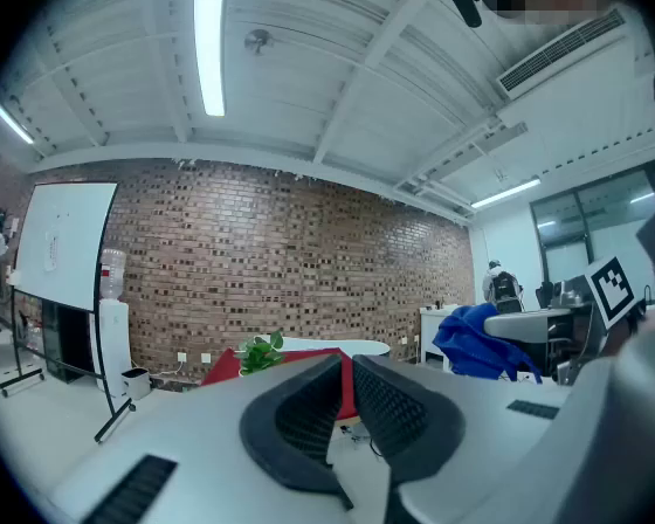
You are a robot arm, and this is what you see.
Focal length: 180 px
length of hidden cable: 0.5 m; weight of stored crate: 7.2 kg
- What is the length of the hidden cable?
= The hidden cable is 0.5 m long.
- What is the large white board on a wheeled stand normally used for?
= Writing and drawing with markers
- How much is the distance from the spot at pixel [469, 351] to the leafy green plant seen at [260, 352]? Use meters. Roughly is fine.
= 0.59
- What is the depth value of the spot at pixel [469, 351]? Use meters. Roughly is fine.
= 0.17
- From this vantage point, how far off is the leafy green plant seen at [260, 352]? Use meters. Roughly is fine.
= 0.55
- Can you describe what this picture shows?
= A wide-angle view of an office-like room with a brick wall, white ceiling beams, desks and a person in the background, with dark gripper fingers in the foreground.
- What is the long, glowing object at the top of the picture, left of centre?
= A ceiling light
